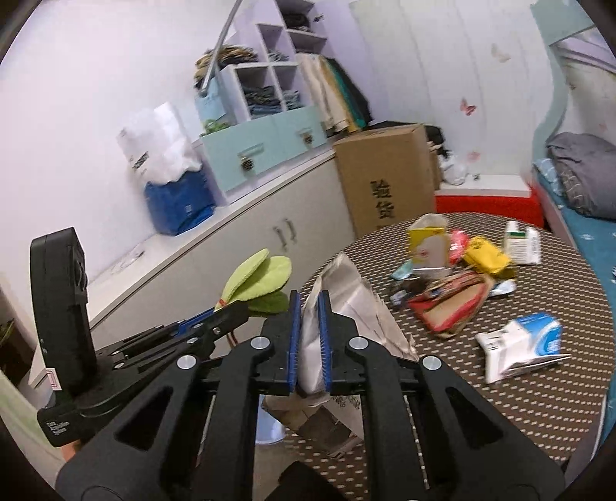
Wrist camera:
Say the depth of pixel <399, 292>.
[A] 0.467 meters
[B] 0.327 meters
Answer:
B
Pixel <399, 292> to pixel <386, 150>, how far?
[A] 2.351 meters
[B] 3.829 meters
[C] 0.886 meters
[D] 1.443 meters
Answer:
C
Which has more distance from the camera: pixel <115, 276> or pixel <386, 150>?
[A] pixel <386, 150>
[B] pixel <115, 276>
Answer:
A
